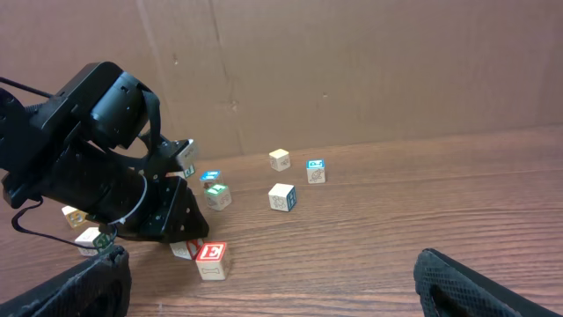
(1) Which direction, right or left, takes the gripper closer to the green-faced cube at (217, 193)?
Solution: Left.
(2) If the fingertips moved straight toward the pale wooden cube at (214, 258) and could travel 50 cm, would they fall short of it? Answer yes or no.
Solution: No.
